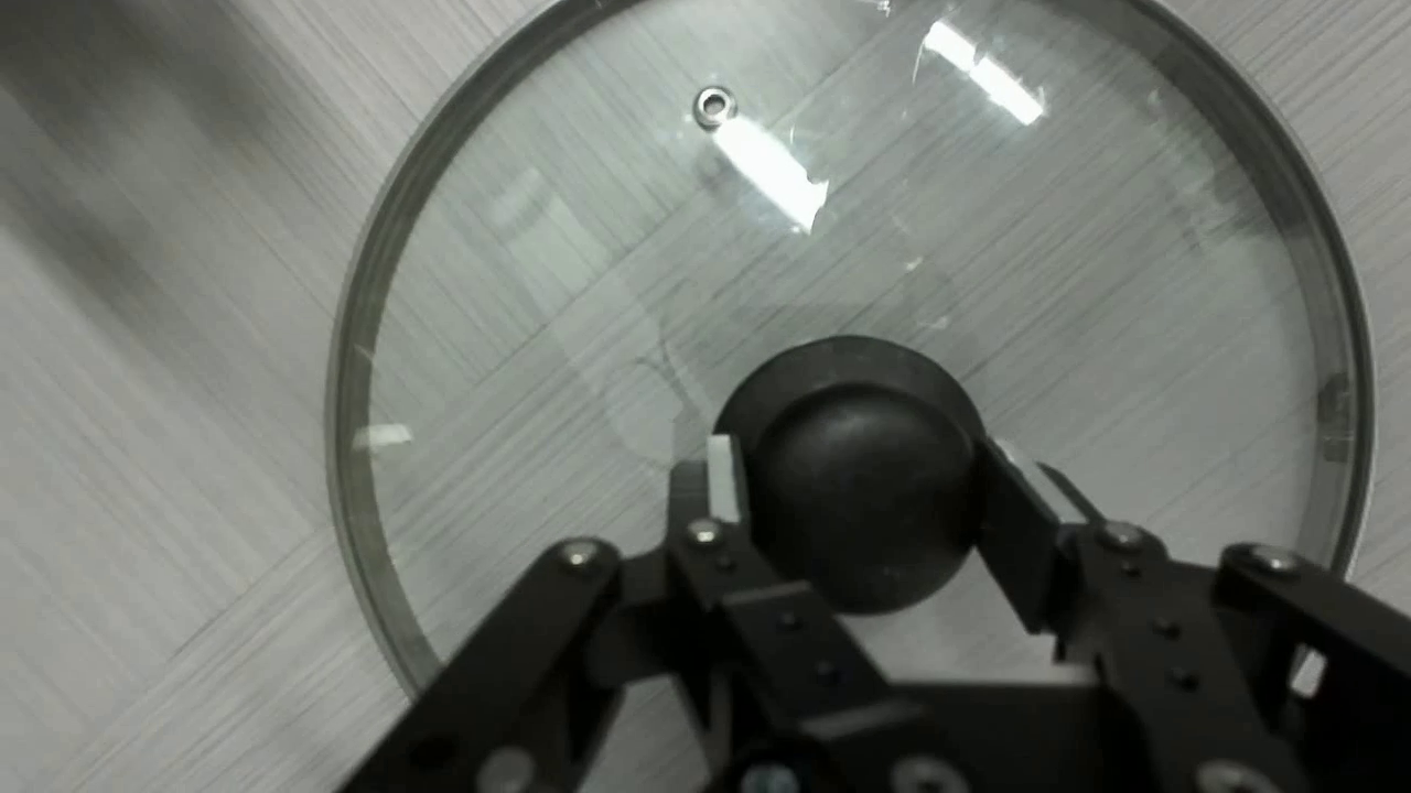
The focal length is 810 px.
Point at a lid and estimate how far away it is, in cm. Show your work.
Position in the image: (992, 183)
Opposite edges: (332, 365), (1339, 236)
Size in pixels = √((1339 − 332)² + (365 − 236)²) = 1015 px
Actual size ≈ 24.4 cm
Depth = focal length × actual size ÷ size in pixels = 810 × 24.4 ÷ 1015 = 19.5 cm
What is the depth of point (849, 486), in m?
0.155
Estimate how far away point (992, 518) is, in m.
0.158
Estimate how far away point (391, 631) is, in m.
0.213
